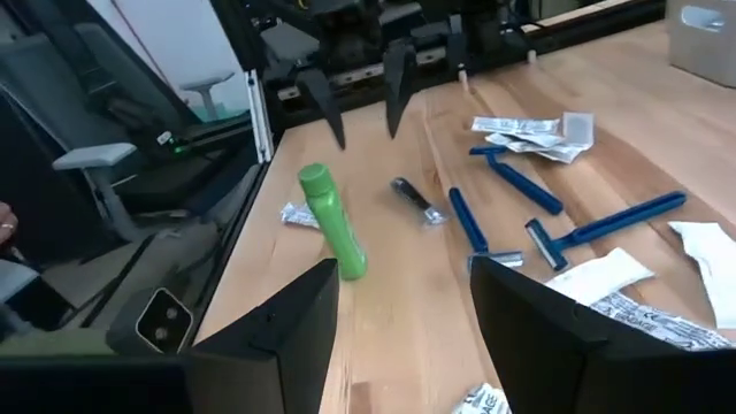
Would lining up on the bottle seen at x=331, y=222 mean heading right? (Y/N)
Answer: N
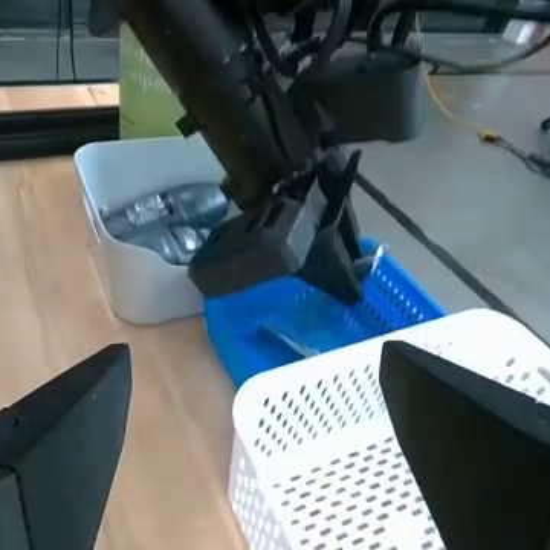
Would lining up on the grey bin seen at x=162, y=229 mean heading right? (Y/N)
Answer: N
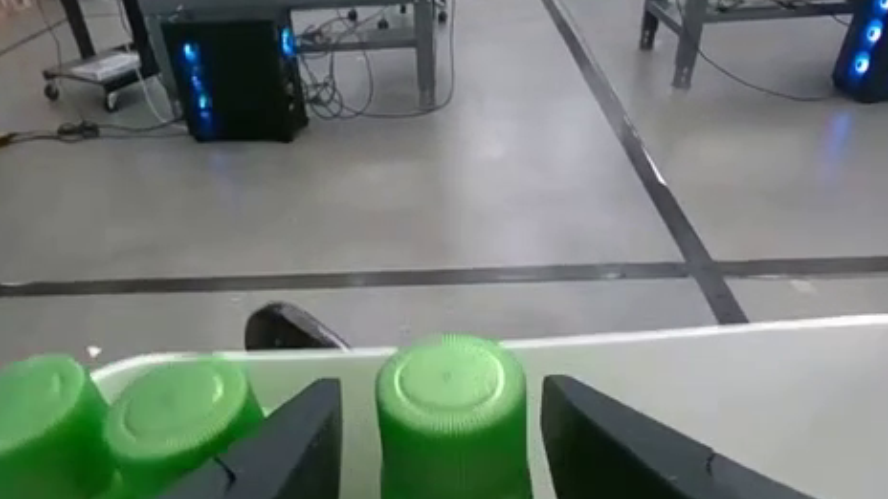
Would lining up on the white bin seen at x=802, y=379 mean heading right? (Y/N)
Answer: Y
